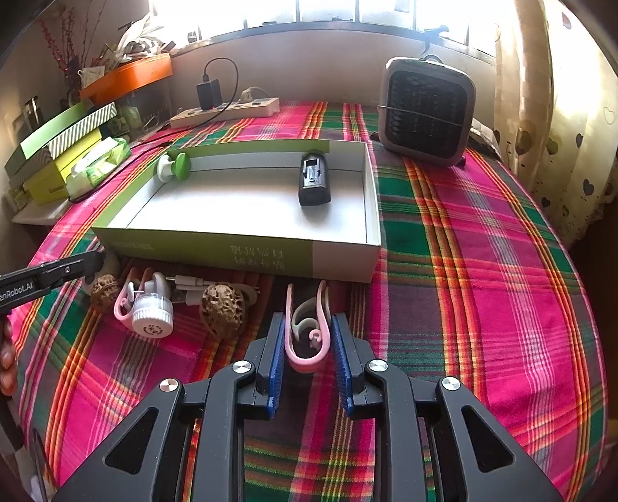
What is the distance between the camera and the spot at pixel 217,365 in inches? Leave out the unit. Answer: 4.6
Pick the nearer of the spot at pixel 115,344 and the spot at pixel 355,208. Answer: spot at pixel 115,344
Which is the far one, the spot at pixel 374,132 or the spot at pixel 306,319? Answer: spot at pixel 374,132
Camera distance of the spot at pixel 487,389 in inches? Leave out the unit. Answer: 3.8
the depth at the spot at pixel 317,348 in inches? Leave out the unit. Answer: 4.2
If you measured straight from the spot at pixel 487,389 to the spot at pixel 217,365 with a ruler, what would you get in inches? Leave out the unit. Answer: 6.3
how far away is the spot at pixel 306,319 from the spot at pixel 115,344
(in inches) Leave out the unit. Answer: 5.5
